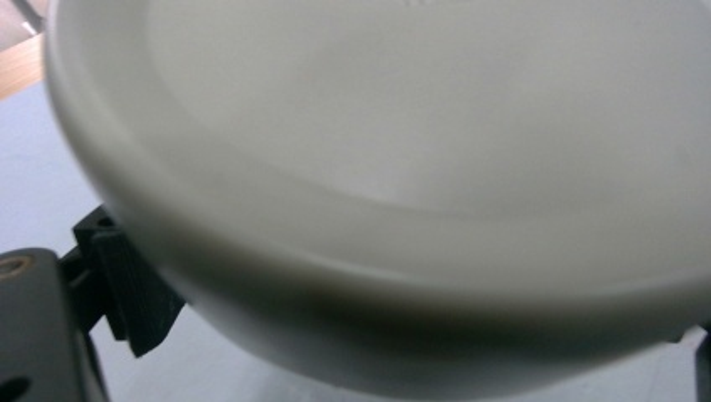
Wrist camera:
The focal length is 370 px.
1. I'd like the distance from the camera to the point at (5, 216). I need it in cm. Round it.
19 cm.
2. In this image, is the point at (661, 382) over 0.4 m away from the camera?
No.
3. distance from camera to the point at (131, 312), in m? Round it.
0.07 m.
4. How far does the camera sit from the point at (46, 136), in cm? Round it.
22 cm.
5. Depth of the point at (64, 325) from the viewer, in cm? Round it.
5 cm.
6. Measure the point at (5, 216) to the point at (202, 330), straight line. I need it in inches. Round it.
5 in.
